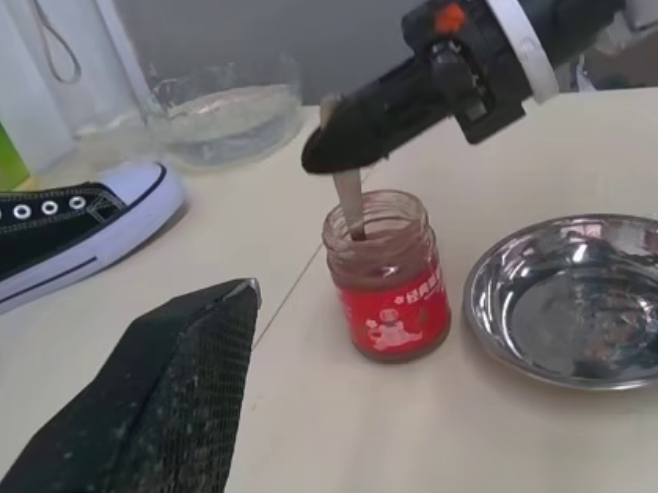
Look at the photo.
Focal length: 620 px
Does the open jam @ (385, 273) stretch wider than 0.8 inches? Yes.
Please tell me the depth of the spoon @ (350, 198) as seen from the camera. 12.4 inches.
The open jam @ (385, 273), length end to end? 3.6 inches.
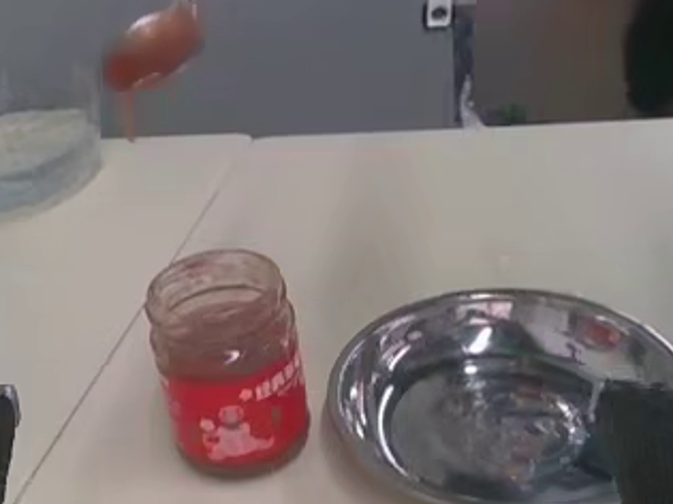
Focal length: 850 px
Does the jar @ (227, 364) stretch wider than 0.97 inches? Yes.
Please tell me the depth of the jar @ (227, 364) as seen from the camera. 12.4 inches.
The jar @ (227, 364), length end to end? 3.6 inches.
